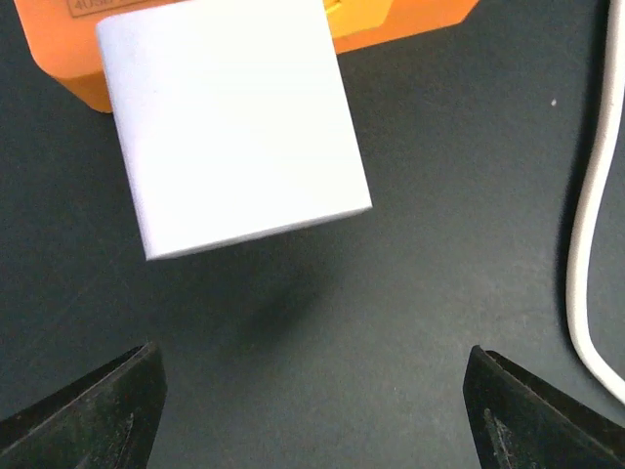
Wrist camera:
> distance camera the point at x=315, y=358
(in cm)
15.0 centimetres
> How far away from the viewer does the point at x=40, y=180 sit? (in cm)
14.0 centimetres
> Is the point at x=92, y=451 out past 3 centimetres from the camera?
Yes
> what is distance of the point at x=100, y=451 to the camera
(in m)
0.070 metres
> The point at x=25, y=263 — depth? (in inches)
5.5 inches
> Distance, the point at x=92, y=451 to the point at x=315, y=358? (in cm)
9.3 centimetres
